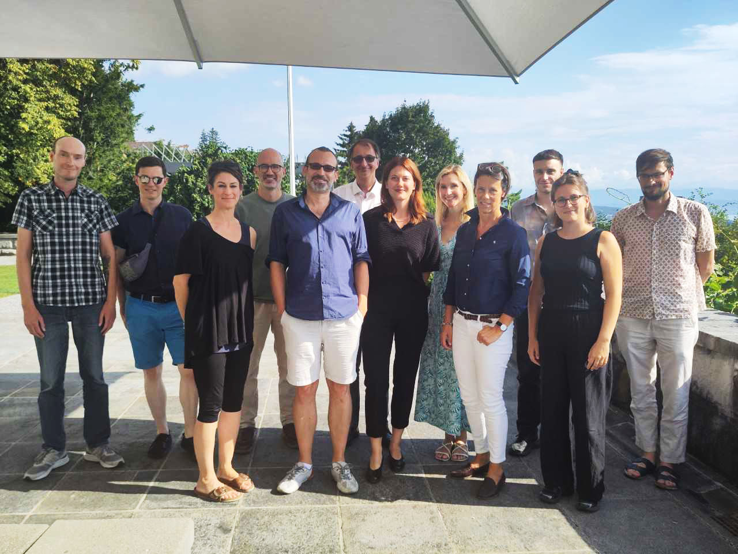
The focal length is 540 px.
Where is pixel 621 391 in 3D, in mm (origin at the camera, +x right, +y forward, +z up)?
(2205, 4750, -1000)

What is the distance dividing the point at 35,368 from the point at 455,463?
16.4 ft

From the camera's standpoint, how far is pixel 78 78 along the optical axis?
981 inches

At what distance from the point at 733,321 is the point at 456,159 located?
179 feet

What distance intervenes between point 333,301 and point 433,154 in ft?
179

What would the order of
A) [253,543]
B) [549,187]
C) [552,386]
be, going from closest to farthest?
[253,543], [552,386], [549,187]

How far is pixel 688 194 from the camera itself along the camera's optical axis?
7.05m

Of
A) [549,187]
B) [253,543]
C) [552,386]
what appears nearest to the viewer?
[253,543]

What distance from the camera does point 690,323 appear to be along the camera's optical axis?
3.45m

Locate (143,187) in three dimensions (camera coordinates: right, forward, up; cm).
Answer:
(-152, 365, 60)

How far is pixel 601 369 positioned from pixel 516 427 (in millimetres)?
1335

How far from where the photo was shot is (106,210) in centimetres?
360

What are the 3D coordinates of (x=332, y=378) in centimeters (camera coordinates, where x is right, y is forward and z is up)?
(-23, 340, -63)

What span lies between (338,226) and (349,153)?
1.02m

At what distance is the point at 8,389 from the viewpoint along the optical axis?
5.32 metres

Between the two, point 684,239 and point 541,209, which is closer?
point 684,239

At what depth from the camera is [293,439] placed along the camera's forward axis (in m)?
4.04

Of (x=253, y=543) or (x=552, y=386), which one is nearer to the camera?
(x=253, y=543)

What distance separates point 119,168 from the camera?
3088 centimetres

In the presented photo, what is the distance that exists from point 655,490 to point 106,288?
150 inches

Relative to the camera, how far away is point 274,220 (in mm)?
3355

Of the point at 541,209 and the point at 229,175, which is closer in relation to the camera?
the point at 229,175

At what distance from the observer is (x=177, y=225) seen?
3.72m
